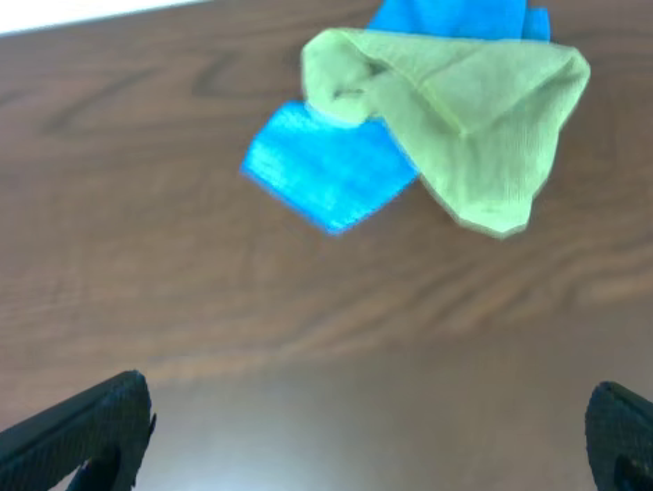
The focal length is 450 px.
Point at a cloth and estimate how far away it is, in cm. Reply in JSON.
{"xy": [473, 99], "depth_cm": 34.4}
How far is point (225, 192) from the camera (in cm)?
38.4
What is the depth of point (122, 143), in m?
0.395
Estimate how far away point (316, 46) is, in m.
0.392
